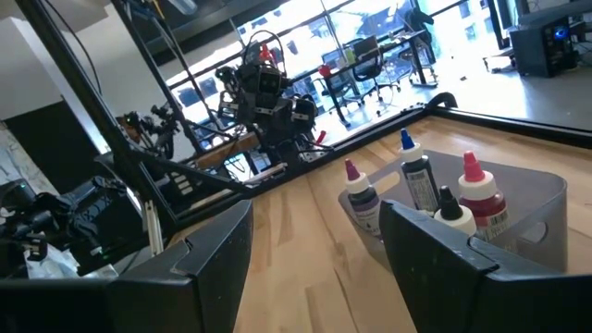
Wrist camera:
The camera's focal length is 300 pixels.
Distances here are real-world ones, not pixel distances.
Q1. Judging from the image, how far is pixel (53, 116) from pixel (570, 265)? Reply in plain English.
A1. Straight line: 356.5cm.

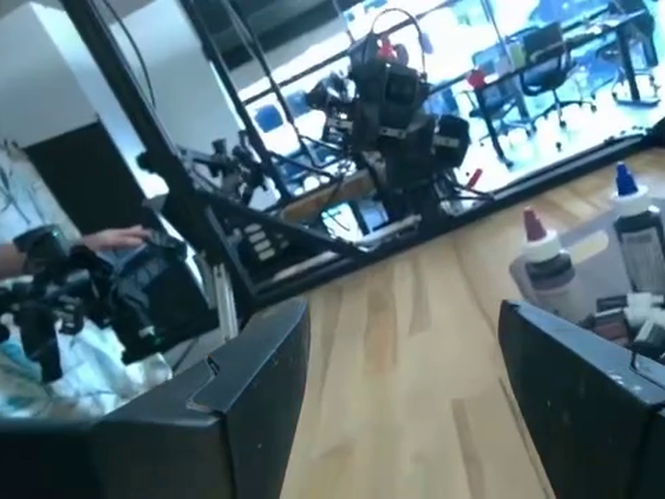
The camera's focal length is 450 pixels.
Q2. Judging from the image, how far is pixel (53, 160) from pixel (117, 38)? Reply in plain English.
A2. Straight line: 282.8cm.

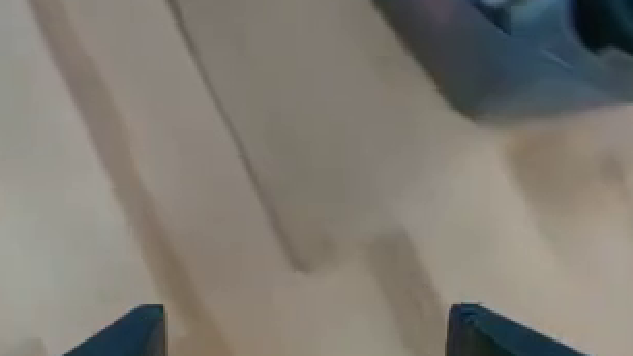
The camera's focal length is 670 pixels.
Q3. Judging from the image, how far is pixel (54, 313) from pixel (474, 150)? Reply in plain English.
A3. Straight line: 16.1cm.

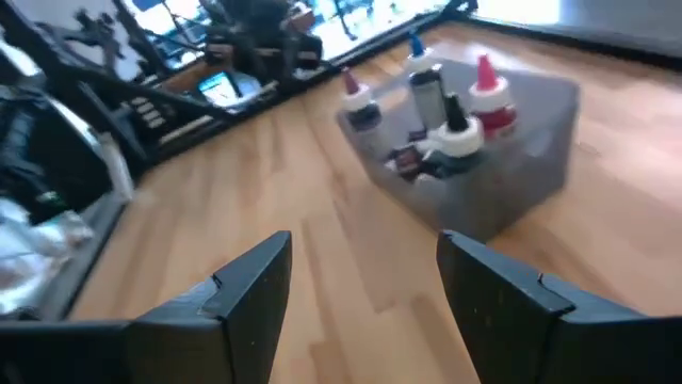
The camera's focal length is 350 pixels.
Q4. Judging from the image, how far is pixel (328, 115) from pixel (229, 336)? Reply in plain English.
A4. Straight line: 55.9cm.

